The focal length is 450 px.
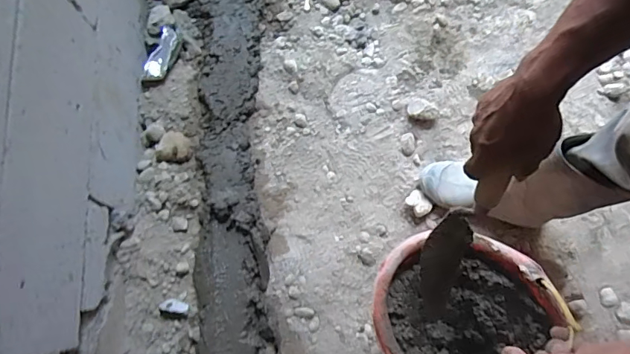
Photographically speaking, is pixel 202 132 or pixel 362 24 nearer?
pixel 202 132

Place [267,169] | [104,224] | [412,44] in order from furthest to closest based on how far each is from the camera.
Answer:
[412,44] → [267,169] → [104,224]

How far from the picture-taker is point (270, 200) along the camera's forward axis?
96.1 cm

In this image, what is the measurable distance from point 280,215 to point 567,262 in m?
0.62

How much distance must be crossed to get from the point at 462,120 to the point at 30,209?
86.3cm

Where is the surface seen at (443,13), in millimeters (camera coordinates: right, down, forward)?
(315, -400, 1101)

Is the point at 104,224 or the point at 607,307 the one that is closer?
the point at 104,224

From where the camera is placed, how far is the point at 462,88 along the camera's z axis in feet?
3.47

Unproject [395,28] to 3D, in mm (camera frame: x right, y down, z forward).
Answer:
(198, -365, 1104)

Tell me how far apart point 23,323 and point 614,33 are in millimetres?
686

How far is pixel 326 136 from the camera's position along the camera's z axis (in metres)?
1.02

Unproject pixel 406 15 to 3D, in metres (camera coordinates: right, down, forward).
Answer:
(0.227, -0.400, 1.109)

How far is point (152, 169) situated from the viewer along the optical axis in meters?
0.95

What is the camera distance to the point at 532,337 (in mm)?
672

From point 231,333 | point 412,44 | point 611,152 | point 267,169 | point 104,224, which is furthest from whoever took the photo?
point 412,44

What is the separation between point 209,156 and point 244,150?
0.07 meters

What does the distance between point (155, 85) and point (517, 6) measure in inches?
34.76

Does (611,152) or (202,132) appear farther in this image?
(202,132)

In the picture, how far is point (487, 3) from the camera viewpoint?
1.10 meters

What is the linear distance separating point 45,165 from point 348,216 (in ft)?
1.89

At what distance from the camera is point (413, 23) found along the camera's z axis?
3.616ft

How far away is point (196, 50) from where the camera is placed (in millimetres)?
1069

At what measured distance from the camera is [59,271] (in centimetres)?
62.9
